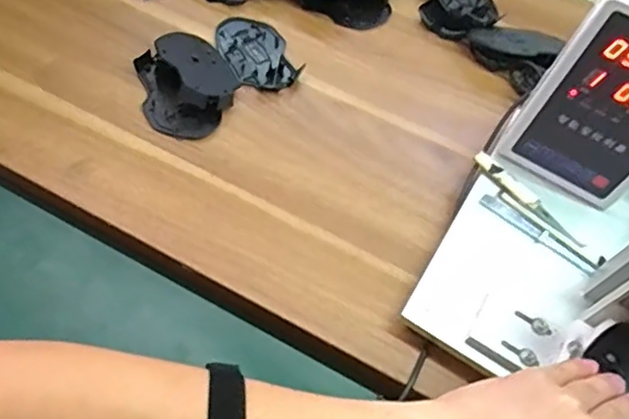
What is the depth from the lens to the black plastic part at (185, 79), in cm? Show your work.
Edge pixels: (185, 32), (185, 140)
Actual size across the view ≈ 10.8 cm
Size in the image = 140 - 32 = 108 px
Focal length ≈ 590 px
Distance = focal length × actual size / size in the image = 590 × 10.8 / 108 = 59.0 cm
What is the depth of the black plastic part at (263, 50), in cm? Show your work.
Edge pixels: (232, 17), (281, 91)
Actual size across the view ≈ 9.6 cm
Size in the image = √((281 - 232)² + (91 - 17)²) = 89 px
Distance = focal length × actual size / size in the image = 590 × 9.6 / 89 = 63.6 cm
